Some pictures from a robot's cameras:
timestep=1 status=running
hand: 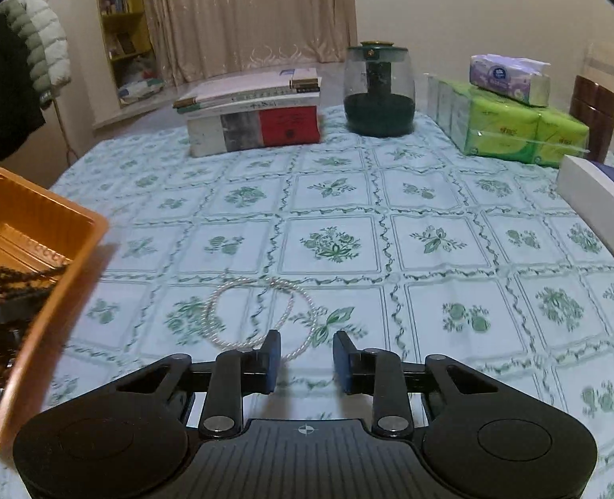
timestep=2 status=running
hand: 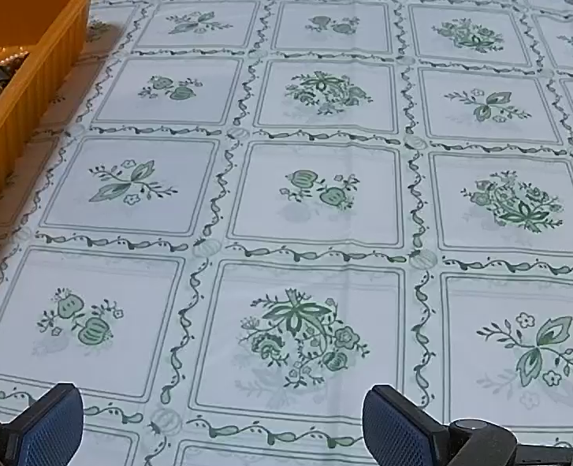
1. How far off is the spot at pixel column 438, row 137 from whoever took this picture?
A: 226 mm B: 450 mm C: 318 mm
C
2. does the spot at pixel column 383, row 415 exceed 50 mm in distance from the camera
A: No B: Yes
B
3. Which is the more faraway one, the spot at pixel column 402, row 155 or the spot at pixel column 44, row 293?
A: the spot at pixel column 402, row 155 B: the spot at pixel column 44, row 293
A
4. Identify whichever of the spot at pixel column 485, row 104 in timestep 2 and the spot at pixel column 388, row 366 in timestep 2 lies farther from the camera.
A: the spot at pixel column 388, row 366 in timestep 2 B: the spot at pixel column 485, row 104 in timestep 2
B
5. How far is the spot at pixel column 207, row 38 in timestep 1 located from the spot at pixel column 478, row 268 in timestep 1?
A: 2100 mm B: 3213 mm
A
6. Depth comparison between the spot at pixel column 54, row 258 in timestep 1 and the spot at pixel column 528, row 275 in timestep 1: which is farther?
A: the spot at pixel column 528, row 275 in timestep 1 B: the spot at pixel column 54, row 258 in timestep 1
B
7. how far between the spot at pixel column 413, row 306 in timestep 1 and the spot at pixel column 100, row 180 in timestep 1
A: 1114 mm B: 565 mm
B
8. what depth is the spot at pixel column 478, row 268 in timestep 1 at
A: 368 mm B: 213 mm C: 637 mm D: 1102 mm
B
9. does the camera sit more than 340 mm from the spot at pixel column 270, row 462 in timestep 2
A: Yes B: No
B
